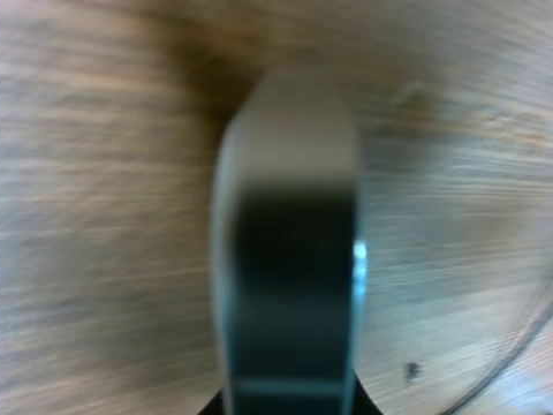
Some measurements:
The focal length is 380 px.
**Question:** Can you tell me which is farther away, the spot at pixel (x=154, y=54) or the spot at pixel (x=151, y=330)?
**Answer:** The spot at pixel (x=151, y=330) is the more distant one.

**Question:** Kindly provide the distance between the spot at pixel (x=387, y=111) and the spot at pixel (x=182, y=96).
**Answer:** Around 5.8 cm, point to point.

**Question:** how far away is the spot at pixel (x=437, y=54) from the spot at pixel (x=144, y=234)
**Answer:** Best guess: 9.3 cm.

